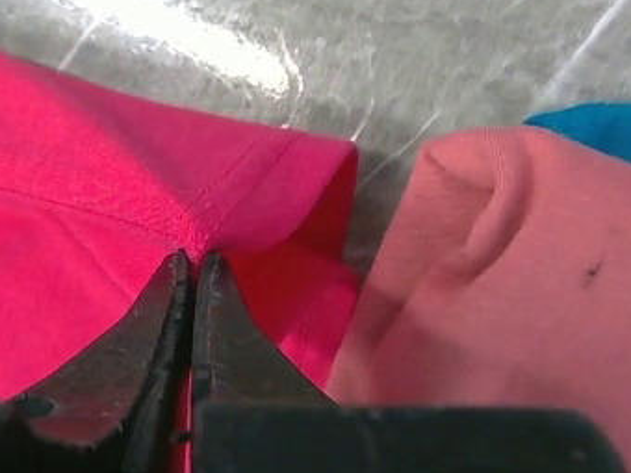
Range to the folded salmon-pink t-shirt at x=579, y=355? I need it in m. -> about 0.146 m
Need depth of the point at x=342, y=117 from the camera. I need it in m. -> about 0.202 m
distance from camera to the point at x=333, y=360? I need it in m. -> about 0.184 m
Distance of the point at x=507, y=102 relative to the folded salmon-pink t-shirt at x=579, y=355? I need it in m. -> about 0.074 m
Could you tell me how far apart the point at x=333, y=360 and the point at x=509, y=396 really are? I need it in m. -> about 0.047 m
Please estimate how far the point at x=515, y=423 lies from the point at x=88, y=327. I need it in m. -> about 0.205 m
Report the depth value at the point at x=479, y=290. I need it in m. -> about 0.147 m
